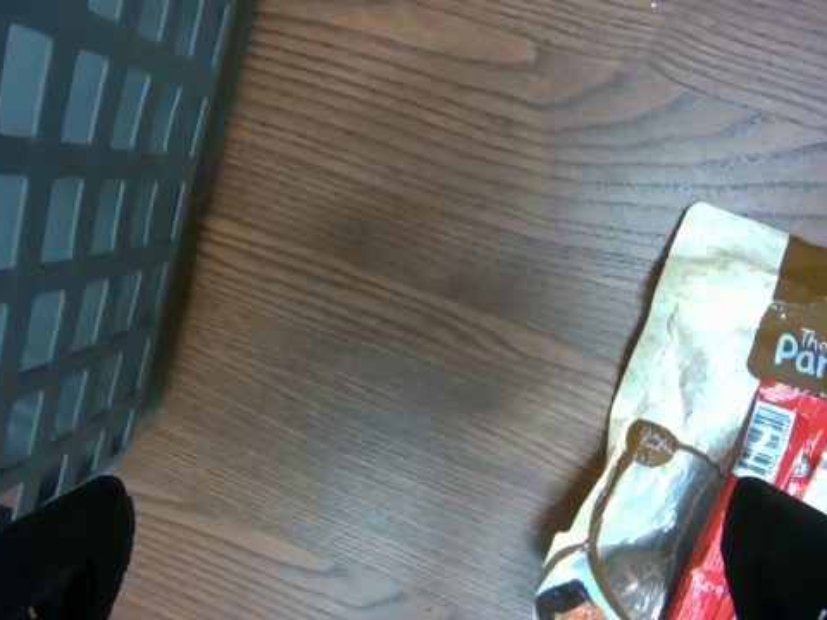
**From the camera's view, to reach the packet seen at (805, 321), which way must the grey basket seen at (43, 100) travel horizontally?**
Right

**The packet is fixed. To meet it, should the grey basket seen at (43, 100) go farther from the camera or closer to the camera? Reply with one of those two words.**
Farther

**To get to the grey basket seen at (43, 100), what vertical direction in the photo does the packet need to move in?**
Up

